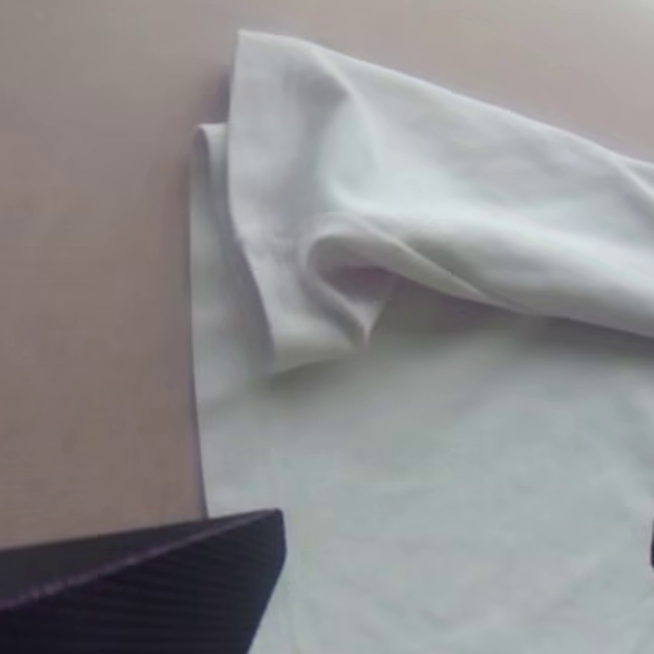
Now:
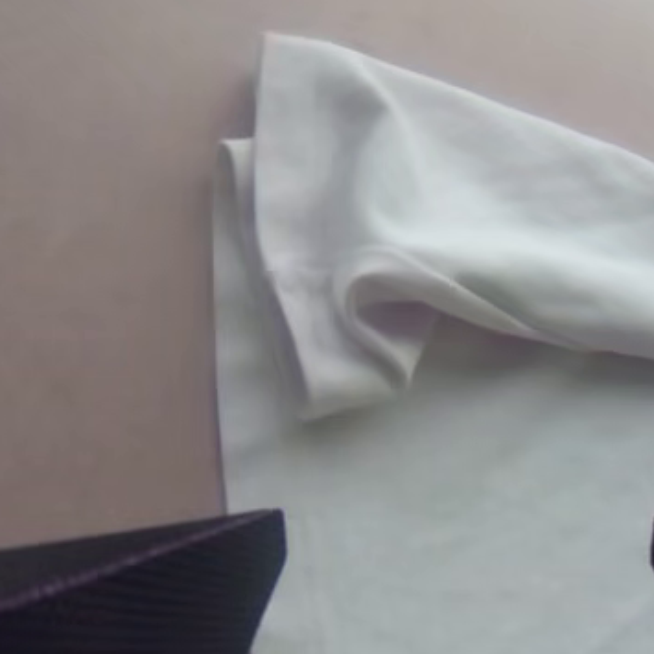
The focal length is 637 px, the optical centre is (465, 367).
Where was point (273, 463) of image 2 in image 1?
[242, 415]
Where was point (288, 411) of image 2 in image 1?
[255, 365]
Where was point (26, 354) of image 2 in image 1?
[19, 316]
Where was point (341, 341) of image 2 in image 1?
[305, 301]
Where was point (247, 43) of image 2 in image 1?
[223, 39]
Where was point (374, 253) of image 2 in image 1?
[333, 219]
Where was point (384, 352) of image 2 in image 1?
[344, 311]
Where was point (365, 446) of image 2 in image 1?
[328, 401]
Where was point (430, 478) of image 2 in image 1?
[389, 431]
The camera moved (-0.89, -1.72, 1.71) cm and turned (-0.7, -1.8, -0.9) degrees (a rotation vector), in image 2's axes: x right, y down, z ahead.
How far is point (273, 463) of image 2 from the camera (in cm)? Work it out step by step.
Same point in image 1: (242, 415)
Lens distortion: too large to triangulate
Depth by eye ~ 19.0 cm
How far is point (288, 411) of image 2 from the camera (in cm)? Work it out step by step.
Same point in image 1: (255, 365)
Lens distortion: too large to triangulate
Depth by eye ~ 19.5 cm
